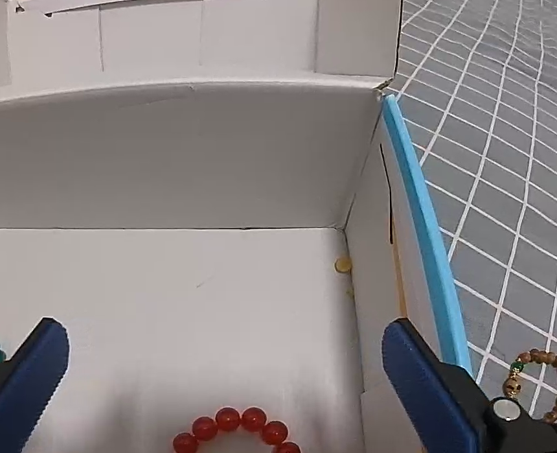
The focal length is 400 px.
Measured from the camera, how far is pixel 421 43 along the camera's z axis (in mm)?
454

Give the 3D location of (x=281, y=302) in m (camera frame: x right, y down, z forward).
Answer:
(0.002, 0.047, 0.245)

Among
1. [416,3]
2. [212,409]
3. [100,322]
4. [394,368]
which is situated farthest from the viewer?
[416,3]

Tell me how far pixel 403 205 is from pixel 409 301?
0.127 ft

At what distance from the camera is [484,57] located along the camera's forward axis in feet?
1.49

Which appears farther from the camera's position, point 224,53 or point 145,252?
point 224,53

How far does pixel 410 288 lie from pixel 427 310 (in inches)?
0.73

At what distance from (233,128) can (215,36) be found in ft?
0.74

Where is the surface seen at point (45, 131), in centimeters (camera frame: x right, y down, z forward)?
(-12.6, -5.2, 18.7)

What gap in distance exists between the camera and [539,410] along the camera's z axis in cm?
20.4

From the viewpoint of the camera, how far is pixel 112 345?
0.22 metres

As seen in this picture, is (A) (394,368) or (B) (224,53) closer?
(A) (394,368)

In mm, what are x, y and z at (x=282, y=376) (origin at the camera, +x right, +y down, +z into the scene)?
(4, 86, 219)

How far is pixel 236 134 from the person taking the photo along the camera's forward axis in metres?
0.20

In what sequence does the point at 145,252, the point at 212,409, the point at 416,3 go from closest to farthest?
the point at 212,409, the point at 145,252, the point at 416,3

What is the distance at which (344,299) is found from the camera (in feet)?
0.82

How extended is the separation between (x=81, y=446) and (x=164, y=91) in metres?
0.20

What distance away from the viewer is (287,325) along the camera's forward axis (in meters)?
0.24

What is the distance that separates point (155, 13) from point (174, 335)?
317 mm

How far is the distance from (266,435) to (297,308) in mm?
81

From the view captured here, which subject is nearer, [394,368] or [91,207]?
[394,368]

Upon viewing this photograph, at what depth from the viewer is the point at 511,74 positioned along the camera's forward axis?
437mm

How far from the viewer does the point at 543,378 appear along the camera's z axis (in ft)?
0.71
